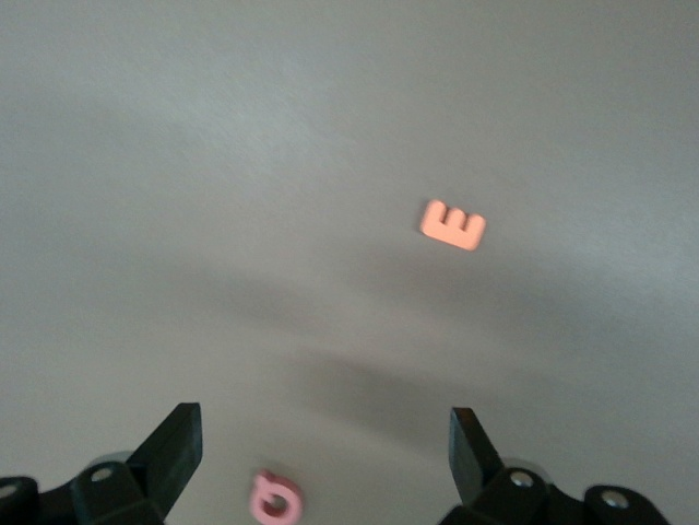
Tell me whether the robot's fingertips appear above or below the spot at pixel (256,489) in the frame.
above
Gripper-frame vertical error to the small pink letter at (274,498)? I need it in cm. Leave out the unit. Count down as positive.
10.2
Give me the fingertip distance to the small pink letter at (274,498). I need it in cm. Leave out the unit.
15.5
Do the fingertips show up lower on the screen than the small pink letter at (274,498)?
no
